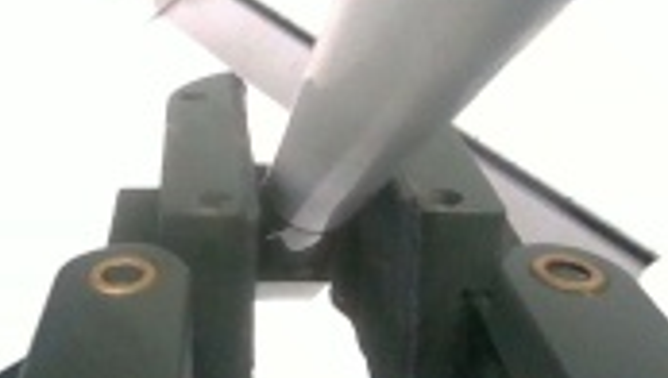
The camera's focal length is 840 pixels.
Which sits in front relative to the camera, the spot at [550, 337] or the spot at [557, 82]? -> The spot at [550, 337]
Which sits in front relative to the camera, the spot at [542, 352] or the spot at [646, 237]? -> The spot at [542, 352]
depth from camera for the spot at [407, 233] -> About 8.0 centimetres
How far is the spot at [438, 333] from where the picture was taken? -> About 8.1 centimetres
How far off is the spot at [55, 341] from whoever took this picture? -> About 6.3 centimetres
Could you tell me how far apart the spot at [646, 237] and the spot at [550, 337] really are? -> About 8.8 centimetres
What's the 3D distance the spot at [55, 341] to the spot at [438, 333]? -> About 3.5 centimetres
